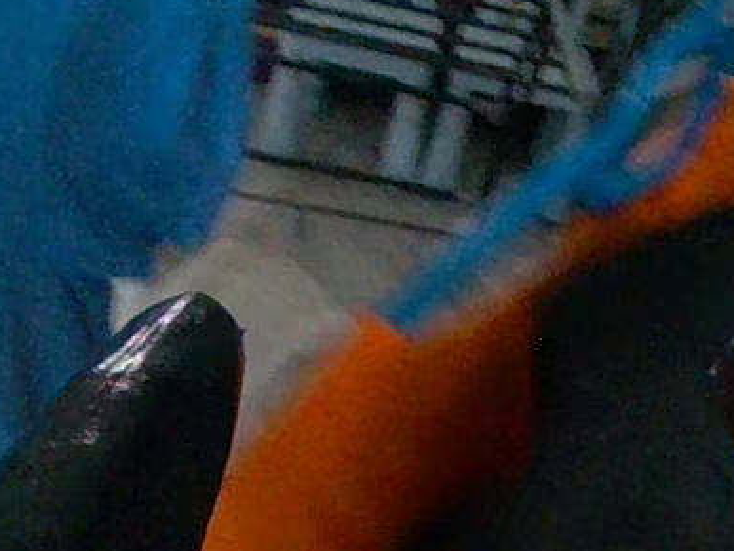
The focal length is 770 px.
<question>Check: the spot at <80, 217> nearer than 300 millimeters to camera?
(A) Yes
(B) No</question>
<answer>B</answer>
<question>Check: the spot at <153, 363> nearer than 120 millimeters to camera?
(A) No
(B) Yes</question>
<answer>B</answer>
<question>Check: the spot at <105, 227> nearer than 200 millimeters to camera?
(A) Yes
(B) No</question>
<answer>B</answer>
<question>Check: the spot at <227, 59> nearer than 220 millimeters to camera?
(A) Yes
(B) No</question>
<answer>B</answer>
